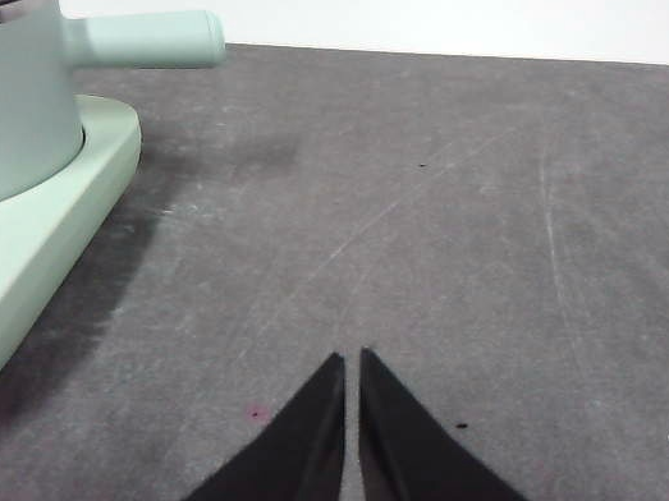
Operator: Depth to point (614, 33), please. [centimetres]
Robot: Close to 66.0 cm.
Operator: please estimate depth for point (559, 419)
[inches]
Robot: Roughly 10.2 in from the viewpoint.
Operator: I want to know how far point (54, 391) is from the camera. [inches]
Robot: 10.3 in, roughly.
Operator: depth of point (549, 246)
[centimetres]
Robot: Point (549, 246) sits about 36.9 cm away.
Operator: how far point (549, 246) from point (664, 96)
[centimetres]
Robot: Looks like 36.0 cm.
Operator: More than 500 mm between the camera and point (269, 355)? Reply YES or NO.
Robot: NO
